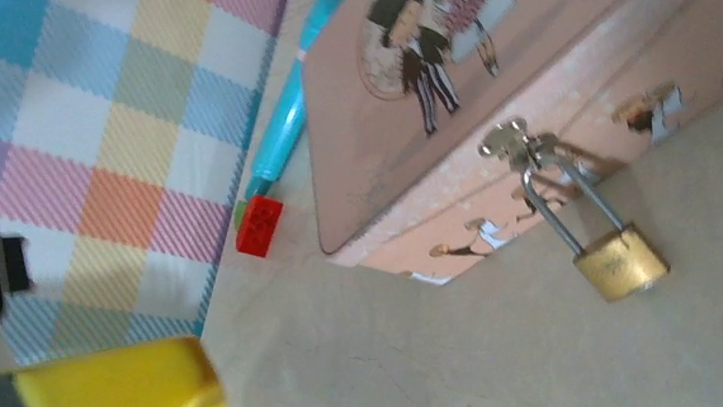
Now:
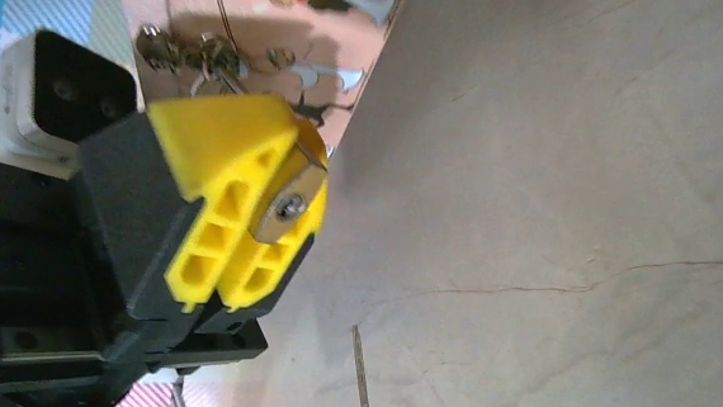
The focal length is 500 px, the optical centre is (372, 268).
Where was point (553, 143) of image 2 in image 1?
[708, 316]
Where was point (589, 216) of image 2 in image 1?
out of view
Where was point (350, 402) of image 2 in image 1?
out of view
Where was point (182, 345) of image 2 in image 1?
moved
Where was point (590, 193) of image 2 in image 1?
out of view
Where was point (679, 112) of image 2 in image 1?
out of view
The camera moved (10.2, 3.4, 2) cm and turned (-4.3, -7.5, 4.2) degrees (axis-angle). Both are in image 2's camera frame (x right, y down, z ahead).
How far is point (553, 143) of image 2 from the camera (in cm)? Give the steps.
Match in image 1: (708, 316)
Lens distortion: small
With the camera's turn undone = (708, 316) rotated by (4.3, 7.5, -4.2) degrees = (813, 252)
Shift in x = 813 − 553 = 260 px
Pixels from centre = 813 − 372 = 441 px
Depth = (focal length × move right − pixels from centre × move ahead) / shift = (500 × 10.2 − 441 × 2) / 260 = (5100 − 882) / 260 = 4218 / 260 = 16.2 cm
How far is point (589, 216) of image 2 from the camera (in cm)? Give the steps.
Match in image 1: out of view, so can't triangulate
Depth by eye ≈ 14.5 cm
